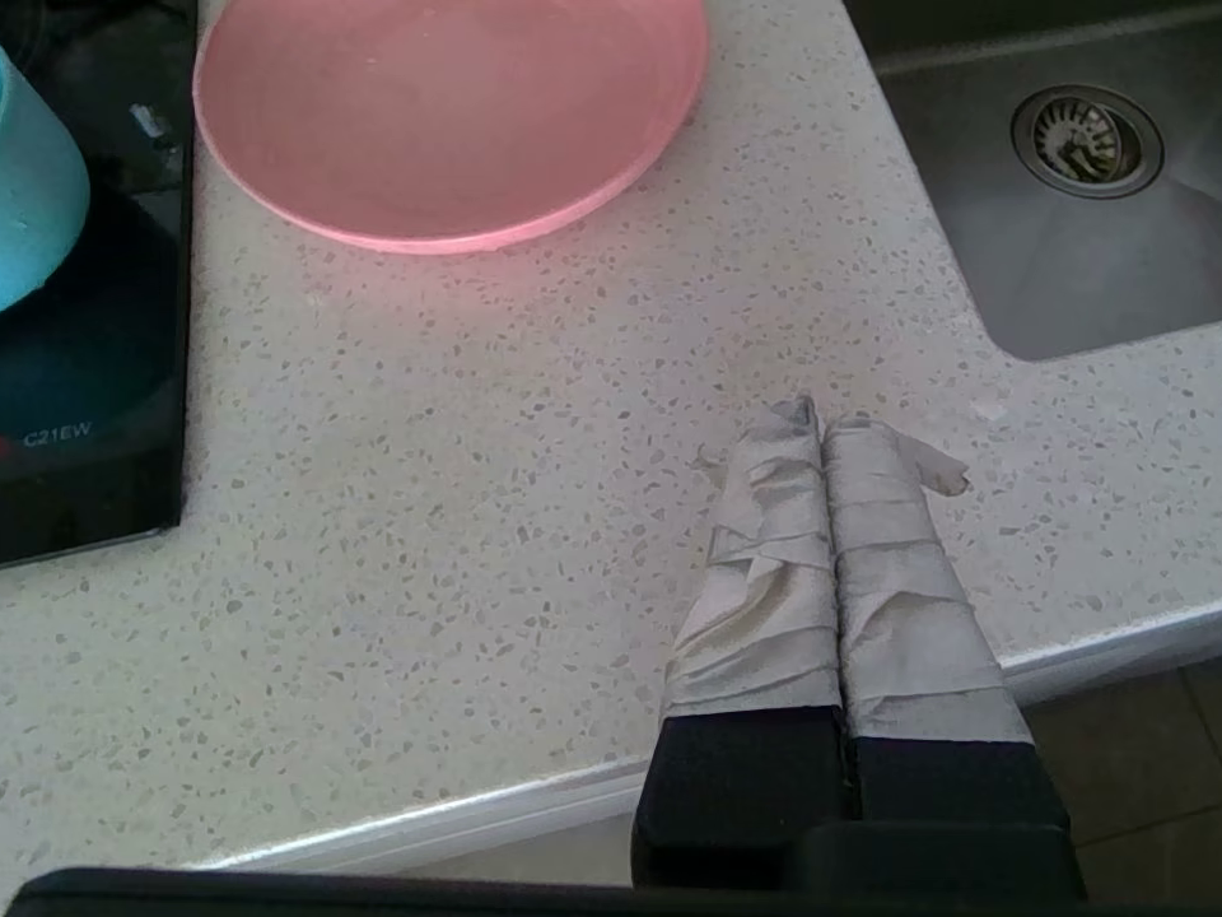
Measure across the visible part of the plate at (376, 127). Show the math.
Real size ≈ 17.7 cm
Endpoints: (199, 127), (680, 127)
Size in pixels = 680 - 199 = 481 px
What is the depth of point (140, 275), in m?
0.309
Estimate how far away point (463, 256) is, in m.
0.320
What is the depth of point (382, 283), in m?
0.313
